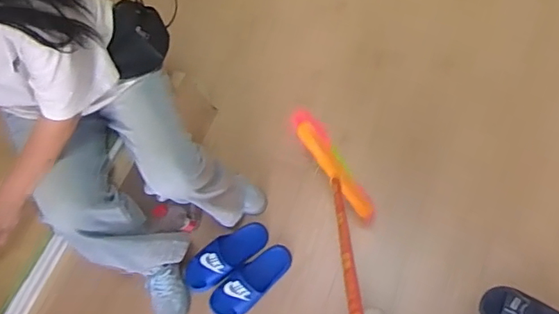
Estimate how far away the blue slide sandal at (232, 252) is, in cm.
150.6
